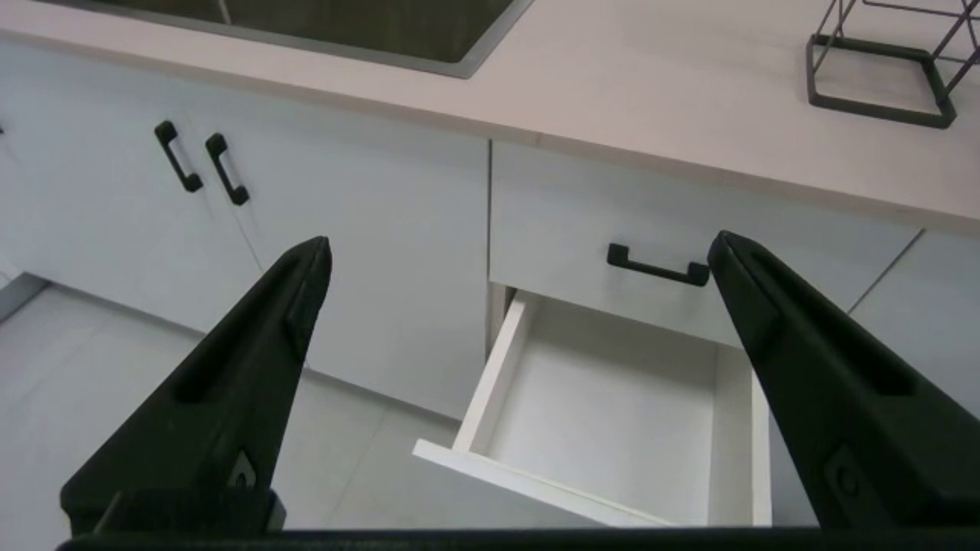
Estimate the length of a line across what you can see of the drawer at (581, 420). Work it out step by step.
True size: about 32.4 cm
Endpoints: (475, 393), (767, 468)
Size in the image = sqrt((767 - 475)^2 + (468 - 393)^2) = 301 px
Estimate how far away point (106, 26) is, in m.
0.585
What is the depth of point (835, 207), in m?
0.404
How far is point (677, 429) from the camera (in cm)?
69.4
